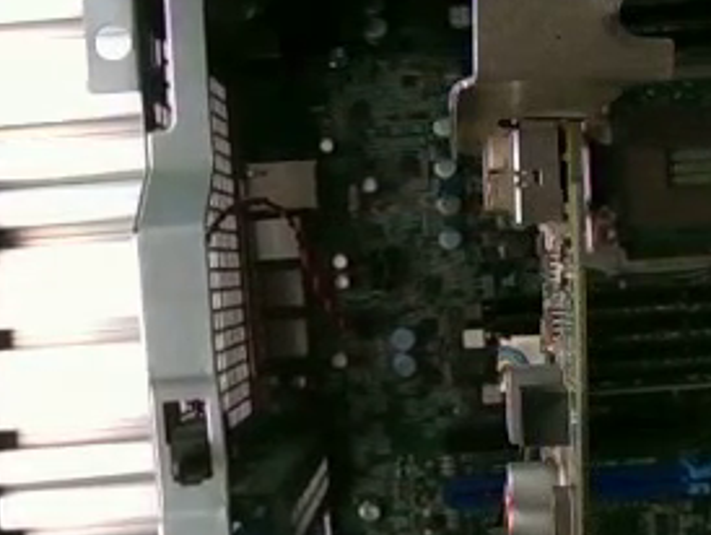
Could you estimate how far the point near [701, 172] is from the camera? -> 37.1 cm
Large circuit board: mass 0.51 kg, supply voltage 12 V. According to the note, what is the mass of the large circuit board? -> 0.51 kg
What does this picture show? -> It shows a close view inside an open computer, with a dark green circuit board between a metal case edge on the left and an upright board on the right.
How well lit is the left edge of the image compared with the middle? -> Much brighter, partly overexposed
